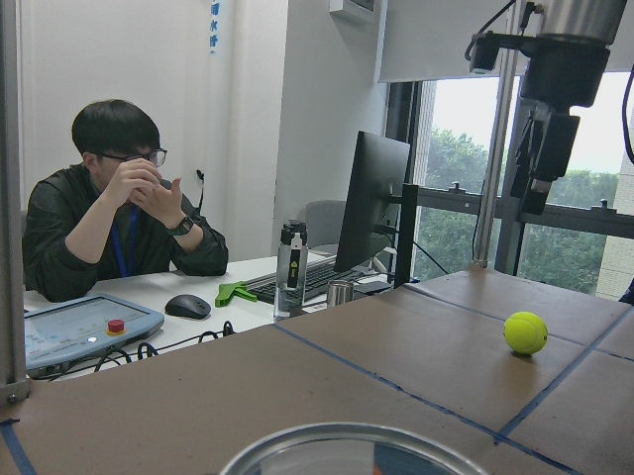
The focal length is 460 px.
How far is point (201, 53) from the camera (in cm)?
256.1
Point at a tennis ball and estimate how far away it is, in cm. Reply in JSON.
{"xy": [525, 329], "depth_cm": 72.9}
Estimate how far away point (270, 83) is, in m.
2.38
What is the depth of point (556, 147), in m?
0.46
